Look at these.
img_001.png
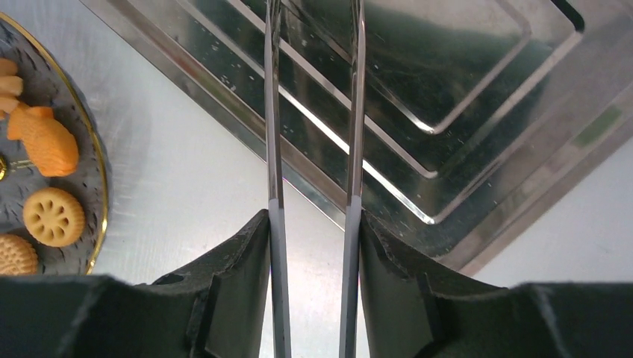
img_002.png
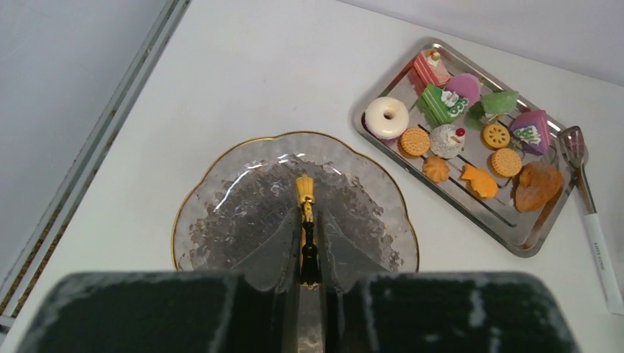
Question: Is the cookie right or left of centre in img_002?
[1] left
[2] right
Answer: 2

